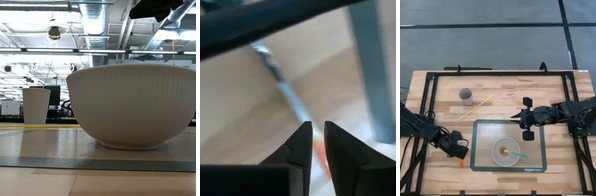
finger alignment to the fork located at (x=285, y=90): left: 0.021 metres, then up: 0.023 metres
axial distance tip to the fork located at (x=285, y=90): 0.010 metres
